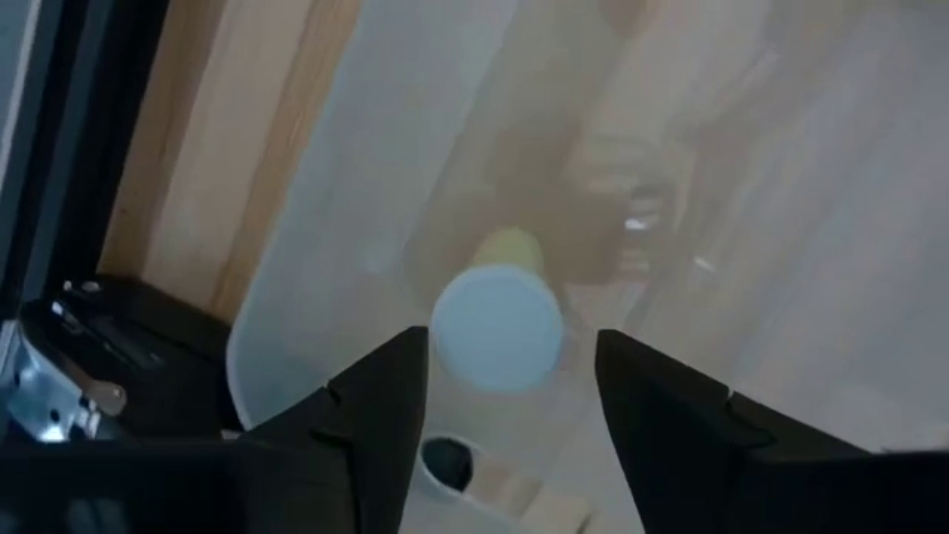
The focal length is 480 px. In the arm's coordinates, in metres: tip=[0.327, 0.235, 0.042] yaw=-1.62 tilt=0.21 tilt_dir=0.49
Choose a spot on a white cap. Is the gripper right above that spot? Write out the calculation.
White cap: at (493, 321)
Spot straight below the gripper: (522, 354)
Error right in the picture ≈ -0.006 m
Error up in the picture ≈ 0.010 m
Picture right, in the arm's axes = (cos(yaw), sin(yaw)) = (cos(-1.62), sin(-1.62)) = (-0.049, -0.999)
Picture up, in the arm's axes = (-sin(yaw), cos(yaw)) = (0.999, -0.049)
Move = error right × picture right + error up × picture up = -0.006 × (-0.049, -0.999) + 0.010 × (0.999, -0.049) = (0.010, 0.006) m
Goal = tip + move = (0.327, 0.235) + (0.010, 0.006) = (0.337, 0.241) m
Length of the move = √(0.010² + 0.006²) = 0.012 m
Lined up (within 0.02 m)? 0.012 < 0.02, so yes
